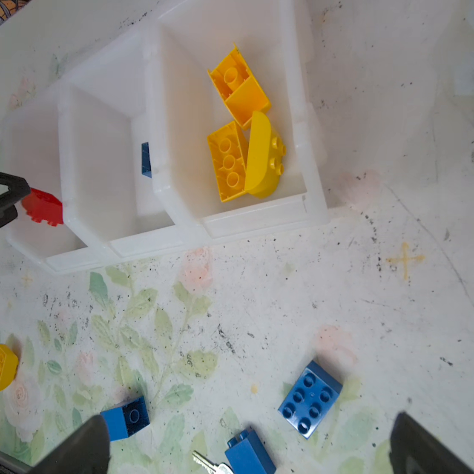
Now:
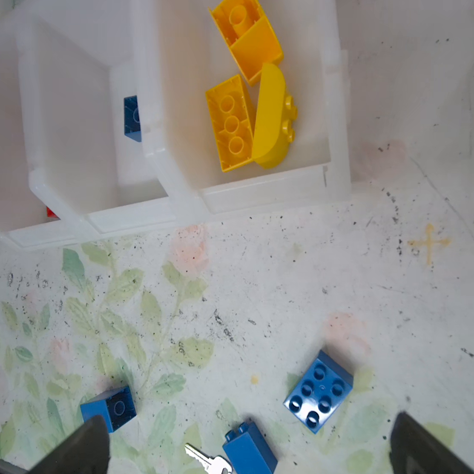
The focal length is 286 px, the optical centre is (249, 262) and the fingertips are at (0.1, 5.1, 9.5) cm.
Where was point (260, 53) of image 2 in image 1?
[250, 104]
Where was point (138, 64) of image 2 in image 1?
[150, 117]
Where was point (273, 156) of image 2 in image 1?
[264, 187]
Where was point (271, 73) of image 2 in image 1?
[259, 120]
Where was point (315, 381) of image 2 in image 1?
[305, 389]
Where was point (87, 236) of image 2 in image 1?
[110, 260]
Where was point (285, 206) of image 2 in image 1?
[277, 230]
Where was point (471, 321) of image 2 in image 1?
[448, 331]
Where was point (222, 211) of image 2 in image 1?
[221, 235]
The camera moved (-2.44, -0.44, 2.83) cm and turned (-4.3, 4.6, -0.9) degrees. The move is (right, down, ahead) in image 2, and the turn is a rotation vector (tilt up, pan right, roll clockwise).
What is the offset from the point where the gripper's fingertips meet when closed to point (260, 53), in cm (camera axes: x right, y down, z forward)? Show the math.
Match in image 1: (250, 104)
Lens distortion: small
Corrected for the turn = (250, 104) rotated by (4.3, -4.6, 0.9) degrees = (229, 74)
Parallax in x = 229 - 260 = -31 px
Pixels from centre = 229 - 249 = -20 px
Depth = (focal length × move right - pixels from centre × move ahead) / parallax = (286 × (-2.44) - (-20) × 2.83) / (-31) = (-697.84 - (-56.6)) / (-31) = -641.24 / (-31) = 20.7 cm
Right of the camera ≈ 0.8 cm
Down from the camera ≈ -14.2 cm
Offset = (right, down, depth) - fingertips = (0.8, -14.2, 20.7) - (0.1, 5.1, 9.5) = (0.7, -19.3, 11.2) cm
Between the fingers? no
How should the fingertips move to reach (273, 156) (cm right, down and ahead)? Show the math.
Match in image 1: (264, 187)
Lens distortion: small
Corrected for the turn = (264, 187) rotated by (4.3, -4.6, 0.9) degrees = (242, 164)
Parallax in x = 242 - 273 = -31 px
Pixels from centre = 242 - 249 = -7 px
Depth = (focal length × move right - pixels from centre × move ahead) / parallax = (286 × (-2.44) - (-7) × 2.83) / (-31) = (-697.84 - (-19.81)) / (-31) = -678.03 / (-31) = 21.9 cm
Right of the camera ≈ 1.8 cm
Down from the camera ≈ -7.6 cm
Offset = (right, down, depth) - fingertips = (1.8, -7.6, 21.9) - (0.1, 5.1, 9.5) = (1.7, -12.7, 12.4) cm
Between the fingers? no
